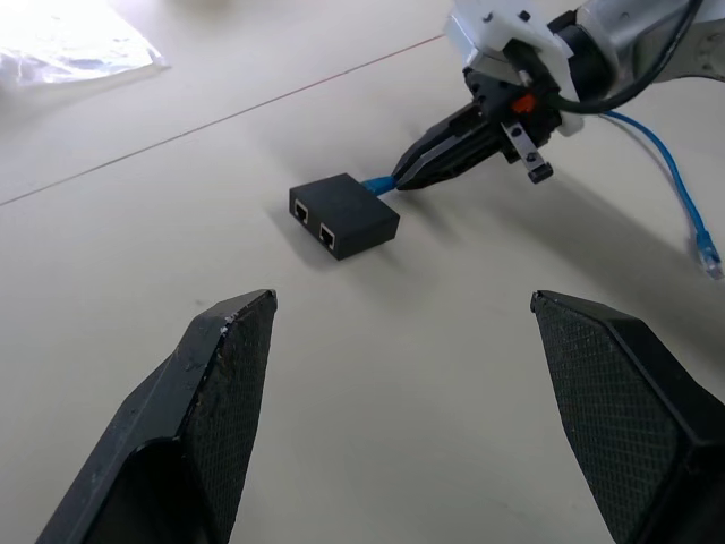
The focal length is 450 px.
How far is pixel (616, 442) to pixel (185, 364)? (Unit: mm)
Answer: ~68 mm.
How far away from the viewer does pixel (563, 206) sit? (Unit: mm)
Answer: ~320 mm.
Estimate depth: pixel (515, 230). (Unit: mm)
Answer: ~301 mm.
Quick one: depth of pixel (487, 35)? (Unit: mm)
Answer: ~228 mm.
